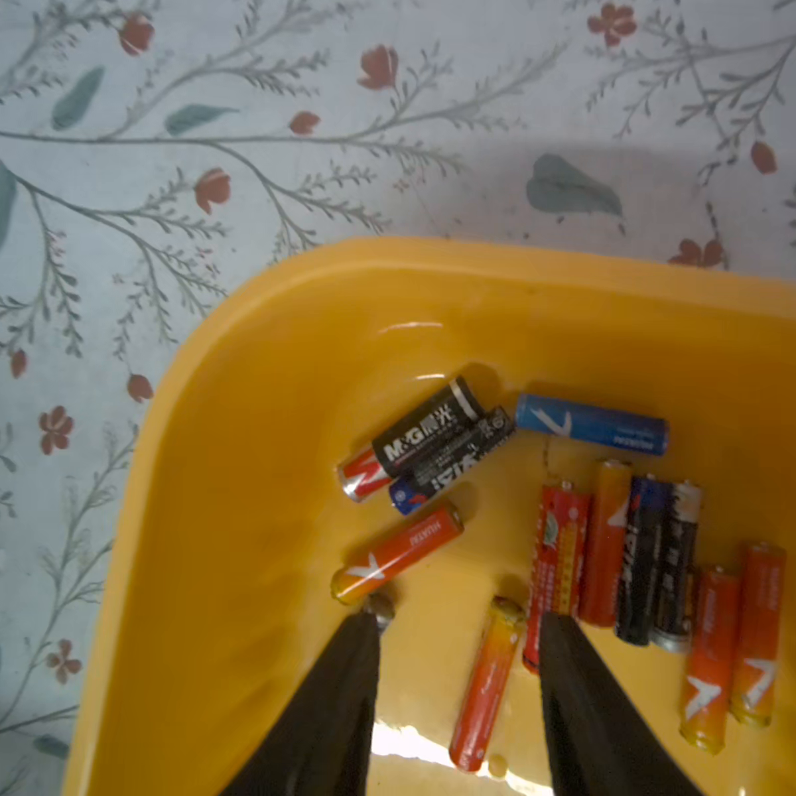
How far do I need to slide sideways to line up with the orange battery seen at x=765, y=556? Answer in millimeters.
83mm right.
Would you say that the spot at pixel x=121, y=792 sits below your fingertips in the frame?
Yes.
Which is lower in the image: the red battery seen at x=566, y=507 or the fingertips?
The fingertips.
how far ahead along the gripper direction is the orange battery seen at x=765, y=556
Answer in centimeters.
2.8cm.
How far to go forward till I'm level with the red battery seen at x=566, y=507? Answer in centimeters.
3.8cm.
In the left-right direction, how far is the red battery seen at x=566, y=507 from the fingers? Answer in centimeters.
3.0cm right.
